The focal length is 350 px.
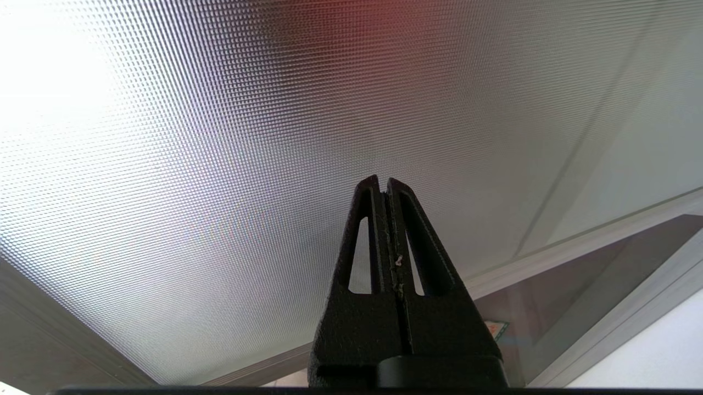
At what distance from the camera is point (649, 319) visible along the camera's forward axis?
577 millimetres

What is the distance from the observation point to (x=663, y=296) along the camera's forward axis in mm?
524

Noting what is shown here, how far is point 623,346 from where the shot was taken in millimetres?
653

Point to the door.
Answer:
(219, 165)

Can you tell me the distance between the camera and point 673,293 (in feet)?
1.694

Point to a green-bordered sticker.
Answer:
[497,328]
